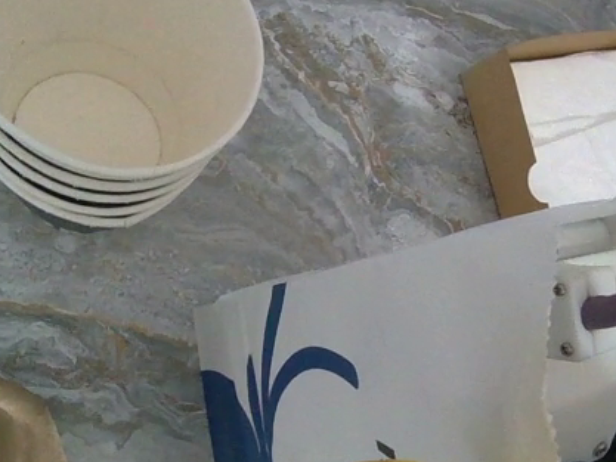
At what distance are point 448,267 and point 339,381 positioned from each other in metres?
0.060

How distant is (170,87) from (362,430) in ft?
0.575

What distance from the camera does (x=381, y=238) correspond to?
1.362 feet

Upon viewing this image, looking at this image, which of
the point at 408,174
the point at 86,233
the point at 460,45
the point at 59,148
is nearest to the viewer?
the point at 59,148

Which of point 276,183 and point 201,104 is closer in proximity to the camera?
point 201,104

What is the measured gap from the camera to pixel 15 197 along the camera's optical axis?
1.080 feet

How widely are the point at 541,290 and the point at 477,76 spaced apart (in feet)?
1.252

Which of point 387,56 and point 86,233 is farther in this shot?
point 387,56

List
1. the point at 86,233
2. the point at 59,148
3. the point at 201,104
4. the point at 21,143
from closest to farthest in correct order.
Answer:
the point at 21,143 < the point at 201,104 < the point at 59,148 < the point at 86,233

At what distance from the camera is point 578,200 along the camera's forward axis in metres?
0.467

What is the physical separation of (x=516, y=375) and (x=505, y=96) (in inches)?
14.16

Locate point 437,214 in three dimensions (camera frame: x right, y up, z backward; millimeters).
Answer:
(100, 12, -439)

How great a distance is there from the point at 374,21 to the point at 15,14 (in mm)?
287

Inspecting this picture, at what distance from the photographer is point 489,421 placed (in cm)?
11.3

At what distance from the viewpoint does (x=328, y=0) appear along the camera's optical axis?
1.415 ft

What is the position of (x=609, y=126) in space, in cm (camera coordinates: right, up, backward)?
(26.9, 9.5, -49.9)

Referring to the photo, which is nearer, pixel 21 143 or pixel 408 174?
pixel 21 143

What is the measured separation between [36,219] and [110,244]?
1.53 inches

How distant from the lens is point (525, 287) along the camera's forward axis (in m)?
0.106

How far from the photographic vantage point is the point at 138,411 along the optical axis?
0.332 meters

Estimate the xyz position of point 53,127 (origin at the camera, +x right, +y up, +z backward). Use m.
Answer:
(-0.110, 0.044, -0.270)

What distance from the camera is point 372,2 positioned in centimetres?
44.7

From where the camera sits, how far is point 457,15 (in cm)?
48.0
